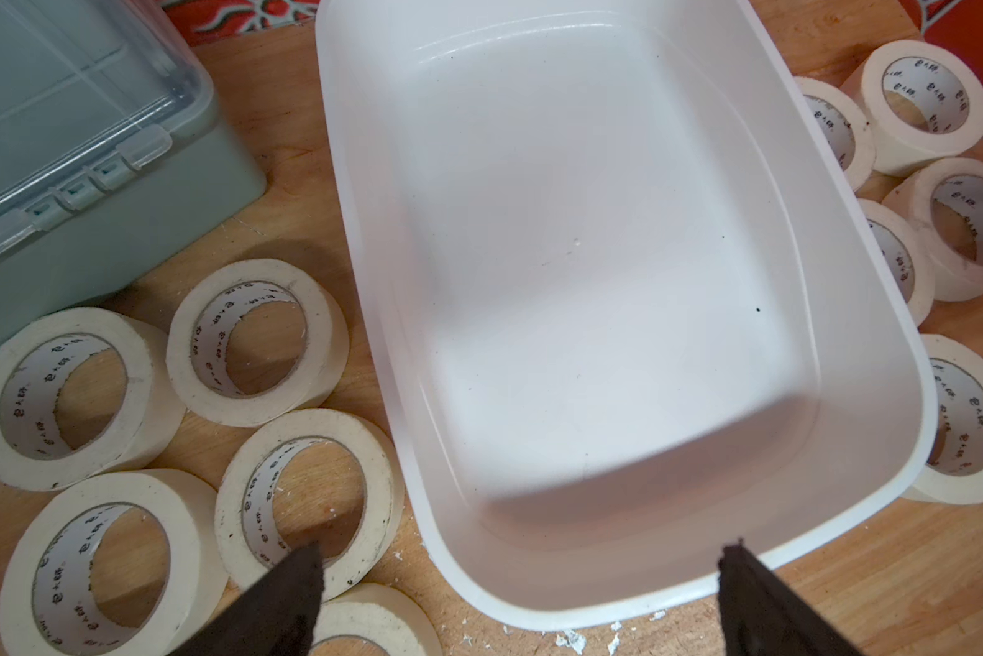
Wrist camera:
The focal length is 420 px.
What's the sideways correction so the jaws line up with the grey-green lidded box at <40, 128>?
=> 23.0 centimetres to the left
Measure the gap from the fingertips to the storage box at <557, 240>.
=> around 29.7 centimetres
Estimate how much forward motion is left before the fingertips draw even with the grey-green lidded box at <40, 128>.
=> around 16.0 centimetres
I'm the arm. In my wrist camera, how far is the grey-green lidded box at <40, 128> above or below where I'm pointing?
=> 7.8 centimetres up
